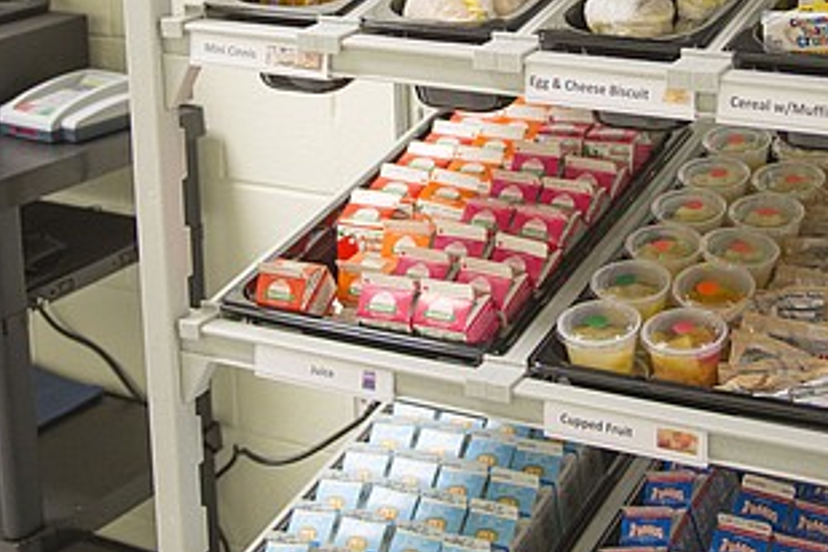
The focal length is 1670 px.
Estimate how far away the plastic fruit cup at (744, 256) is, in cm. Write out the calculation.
Opposite edges: (705, 237), (774, 270)
Physical size ≈ 8.7 cm
Size in the image = √((774 − 705)² + (270 − 237)²) = 76 px
Depth = focal length × physical size / size in the image = 1670 × 8.7 / 76 = 191.2 cm
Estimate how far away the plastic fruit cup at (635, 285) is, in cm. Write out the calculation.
Opposite edges: (595, 271), (667, 306)
Physical size ≈ 8.8 cm
Size in the image = √((667 − 595)² + (306 − 271)²) = 80 px
Depth = focal length × physical size / size in the image = 1670 × 8.8 / 80 = 183.7 cm
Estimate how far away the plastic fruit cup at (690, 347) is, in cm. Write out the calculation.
Opposite edges: (640, 342), (729, 342)
Physical size ≈ 9.1 cm
Size in the image = 729 − 640 = 89 px
Depth = focal length × physical size / size in the image = 1670 × 9.1 / 89 = 170.8 cm
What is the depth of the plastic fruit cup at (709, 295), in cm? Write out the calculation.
Opposite edges: (677, 275), (751, 300)
Physical size ≈ 8.5 cm
Size in the image = √((751 − 677)² + (300 − 275)²) = 78 px
Depth = focal length × physical size / size in the image = 1670 × 8.5 / 78 = 182.0 cm
